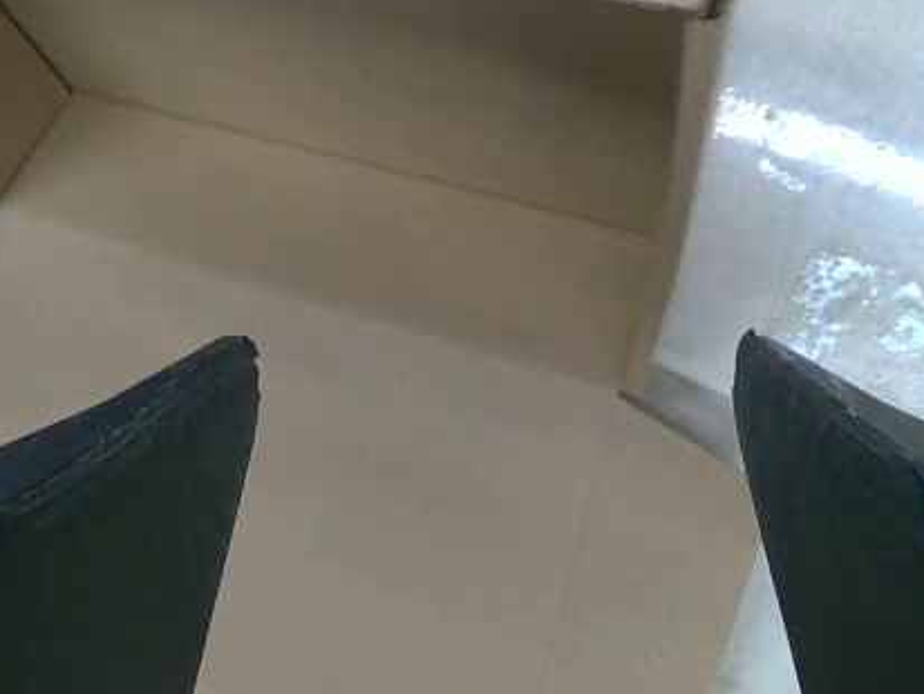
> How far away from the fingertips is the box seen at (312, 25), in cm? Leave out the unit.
15.3
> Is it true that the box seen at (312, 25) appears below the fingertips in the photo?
no
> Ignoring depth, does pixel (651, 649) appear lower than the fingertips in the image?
yes
